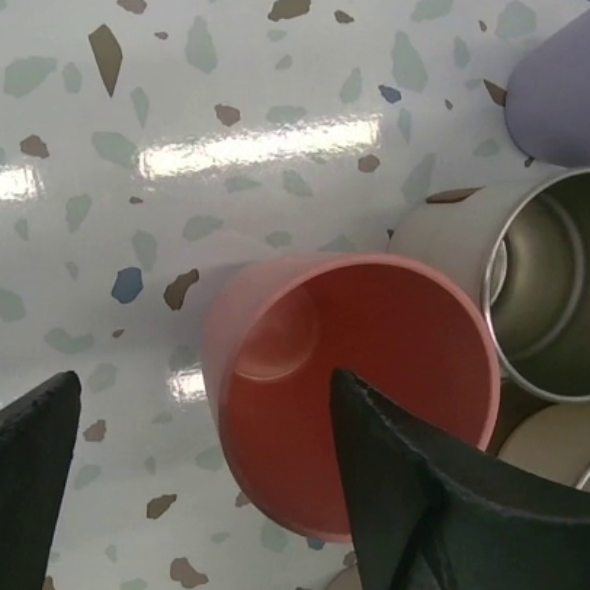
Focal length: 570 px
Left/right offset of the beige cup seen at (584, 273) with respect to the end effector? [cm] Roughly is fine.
15 to the right
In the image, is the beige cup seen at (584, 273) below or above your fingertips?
above
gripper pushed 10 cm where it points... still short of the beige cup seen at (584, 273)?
no
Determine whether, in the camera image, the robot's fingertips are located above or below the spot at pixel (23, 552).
above
